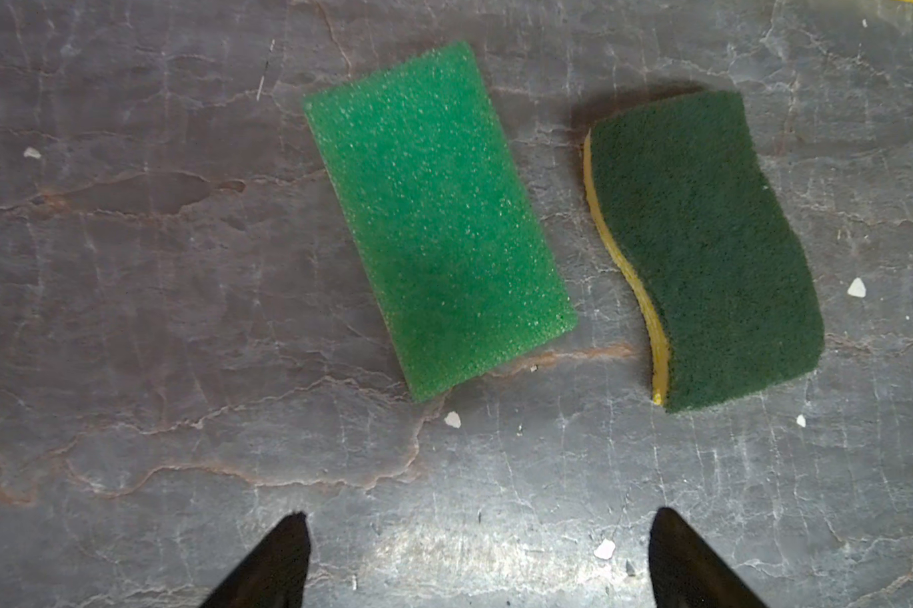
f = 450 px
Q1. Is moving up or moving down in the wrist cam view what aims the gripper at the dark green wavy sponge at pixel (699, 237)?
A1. up

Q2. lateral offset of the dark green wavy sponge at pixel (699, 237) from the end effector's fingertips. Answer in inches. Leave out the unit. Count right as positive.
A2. +3.3

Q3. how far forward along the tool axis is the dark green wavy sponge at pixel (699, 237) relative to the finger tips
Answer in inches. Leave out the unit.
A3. 3.9

